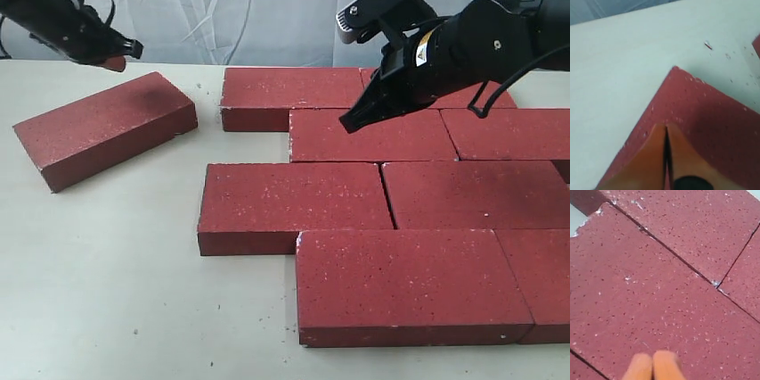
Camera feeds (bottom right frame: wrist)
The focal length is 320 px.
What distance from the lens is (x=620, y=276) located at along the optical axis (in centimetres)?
25.6

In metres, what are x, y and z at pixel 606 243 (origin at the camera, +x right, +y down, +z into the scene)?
(-0.048, -0.035, 0.263)

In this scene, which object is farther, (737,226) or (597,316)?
(737,226)

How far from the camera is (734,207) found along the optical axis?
0.322m

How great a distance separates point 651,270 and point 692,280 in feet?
0.122

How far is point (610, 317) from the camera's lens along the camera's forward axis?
24.1cm

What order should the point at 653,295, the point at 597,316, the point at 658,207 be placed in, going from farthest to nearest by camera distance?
the point at 658,207 → the point at 653,295 → the point at 597,316

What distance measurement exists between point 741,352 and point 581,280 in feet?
0.474

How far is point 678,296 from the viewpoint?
26.7 cm

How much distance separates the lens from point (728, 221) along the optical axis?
313mm

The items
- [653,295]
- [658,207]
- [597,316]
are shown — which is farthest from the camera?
[658,207]

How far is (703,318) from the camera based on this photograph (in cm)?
26.7

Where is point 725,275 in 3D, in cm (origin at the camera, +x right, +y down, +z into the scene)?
(5.5, -0.8, 29.0)

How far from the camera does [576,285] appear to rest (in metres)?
0.242

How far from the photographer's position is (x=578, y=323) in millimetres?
231

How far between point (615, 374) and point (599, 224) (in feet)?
0.407

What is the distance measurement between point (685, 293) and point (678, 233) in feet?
0.189

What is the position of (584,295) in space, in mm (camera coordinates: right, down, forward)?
(-62, 8, 241)

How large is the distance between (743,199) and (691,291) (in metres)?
0.123

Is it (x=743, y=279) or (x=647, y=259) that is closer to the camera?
(x=647, y=259)

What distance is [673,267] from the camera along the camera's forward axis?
27.6cm

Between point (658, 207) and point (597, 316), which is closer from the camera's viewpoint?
point (597, 316)

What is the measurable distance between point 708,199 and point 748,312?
0.117m
